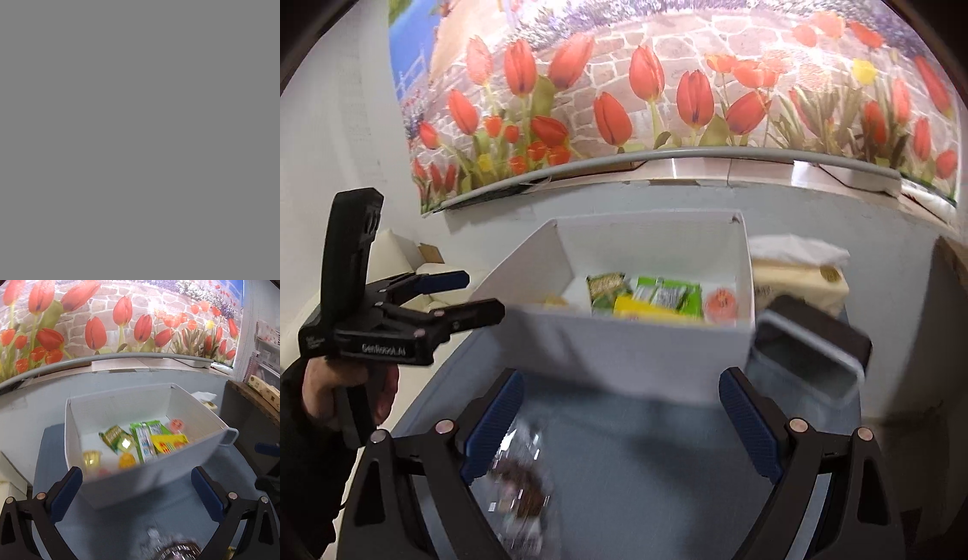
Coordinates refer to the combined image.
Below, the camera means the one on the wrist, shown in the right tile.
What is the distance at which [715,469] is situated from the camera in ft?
0.624

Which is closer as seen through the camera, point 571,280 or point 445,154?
point 571,280

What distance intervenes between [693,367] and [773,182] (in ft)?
1.131

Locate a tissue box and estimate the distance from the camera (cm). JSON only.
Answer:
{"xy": [796, 276], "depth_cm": 24.7}

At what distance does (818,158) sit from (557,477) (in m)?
0.557

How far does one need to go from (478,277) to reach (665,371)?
2.750 ft

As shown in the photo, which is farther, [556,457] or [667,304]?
[667,304]

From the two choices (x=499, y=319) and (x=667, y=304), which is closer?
(x=499, y=319)

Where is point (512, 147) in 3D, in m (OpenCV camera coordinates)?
(-0.227, -0.318, 0.464)

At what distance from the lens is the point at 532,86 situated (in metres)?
0.359

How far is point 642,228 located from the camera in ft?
1.196

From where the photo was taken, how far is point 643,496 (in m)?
0.185

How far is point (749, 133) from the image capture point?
320 millimetres

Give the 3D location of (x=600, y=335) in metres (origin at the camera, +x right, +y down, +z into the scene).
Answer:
(-0.015, 0.031, 0.216)

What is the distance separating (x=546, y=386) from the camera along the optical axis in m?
0.301

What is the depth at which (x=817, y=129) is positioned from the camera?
0.865 feet

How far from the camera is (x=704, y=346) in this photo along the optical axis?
18.6 cm

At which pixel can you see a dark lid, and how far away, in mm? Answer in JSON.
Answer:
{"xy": [809, 358], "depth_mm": 211}

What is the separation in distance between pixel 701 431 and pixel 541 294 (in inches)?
11.44
